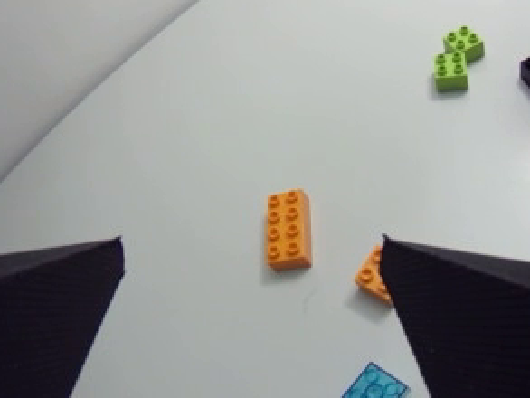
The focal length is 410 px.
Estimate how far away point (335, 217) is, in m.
0.33
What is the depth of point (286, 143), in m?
0.41
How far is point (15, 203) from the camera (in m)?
0.59
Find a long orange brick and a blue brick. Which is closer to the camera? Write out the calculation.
Long orange brick: pixel (290, 227), depth: about 31.8 cm
Blue brick: pixel (373, 393), depth: about 21.3 cm
Comparison: 21.3 < 31.8
Closer to the camera: blue brick
